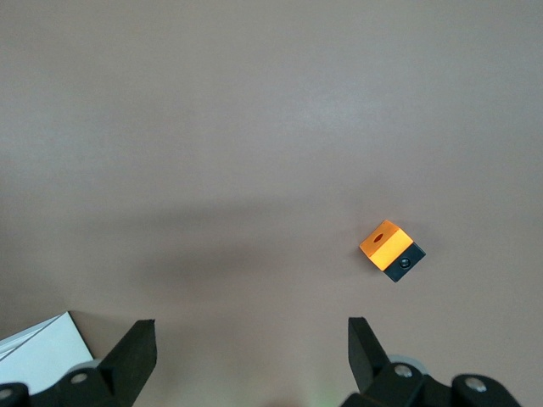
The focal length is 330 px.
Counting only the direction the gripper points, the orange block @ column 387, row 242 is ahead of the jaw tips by 14.8 in.
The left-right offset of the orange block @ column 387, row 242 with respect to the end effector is 8.0 in right.
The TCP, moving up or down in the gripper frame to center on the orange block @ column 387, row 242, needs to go 1.8 in down.
